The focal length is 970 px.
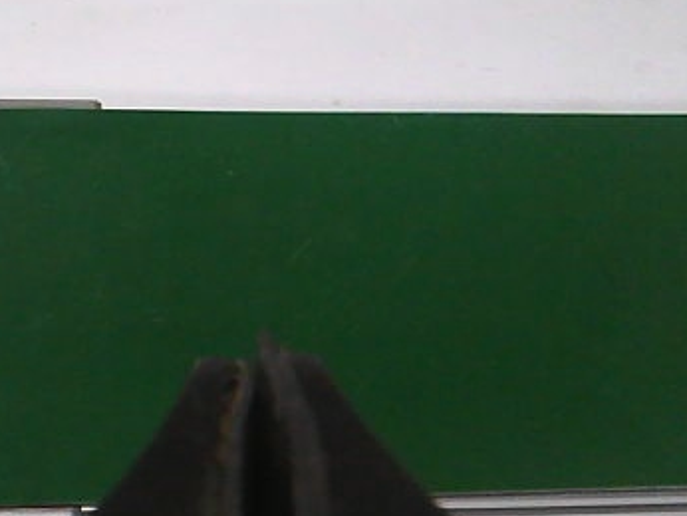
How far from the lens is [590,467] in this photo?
0.988ft

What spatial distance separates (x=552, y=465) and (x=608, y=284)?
72 mm

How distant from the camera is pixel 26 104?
0.35m

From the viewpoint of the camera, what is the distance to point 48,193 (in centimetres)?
32.8

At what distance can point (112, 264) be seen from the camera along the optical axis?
316 mm

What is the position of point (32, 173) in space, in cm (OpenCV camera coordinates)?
(-10.8, -2.9, 33.1)

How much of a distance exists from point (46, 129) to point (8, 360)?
9.3cm

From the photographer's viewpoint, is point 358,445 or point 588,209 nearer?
point 358,445

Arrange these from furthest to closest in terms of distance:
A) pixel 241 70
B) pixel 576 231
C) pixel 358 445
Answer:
pixel 241 70, pixel 576 231, pixel 358 445

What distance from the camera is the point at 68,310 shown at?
304 mm

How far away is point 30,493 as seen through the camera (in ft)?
0.88

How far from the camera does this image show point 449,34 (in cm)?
50.4

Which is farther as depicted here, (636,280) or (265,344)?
(636,280)

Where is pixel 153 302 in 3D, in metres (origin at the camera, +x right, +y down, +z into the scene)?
(-0.061, 0.014, 0.310)

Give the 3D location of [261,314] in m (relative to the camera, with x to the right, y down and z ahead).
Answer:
(-0.027, 0.018, 0.314)

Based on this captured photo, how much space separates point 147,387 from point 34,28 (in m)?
0.25

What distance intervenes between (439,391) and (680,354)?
8.1 centimetres

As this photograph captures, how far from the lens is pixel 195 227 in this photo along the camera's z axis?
0.33 metres

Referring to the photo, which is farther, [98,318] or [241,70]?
[241,70]

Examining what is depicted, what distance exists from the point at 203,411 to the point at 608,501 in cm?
22.3

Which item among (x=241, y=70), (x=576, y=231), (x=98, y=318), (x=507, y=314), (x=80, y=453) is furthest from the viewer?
(x=241, y=70)

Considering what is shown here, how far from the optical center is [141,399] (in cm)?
29.0

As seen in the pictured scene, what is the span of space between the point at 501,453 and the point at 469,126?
0.429 ft
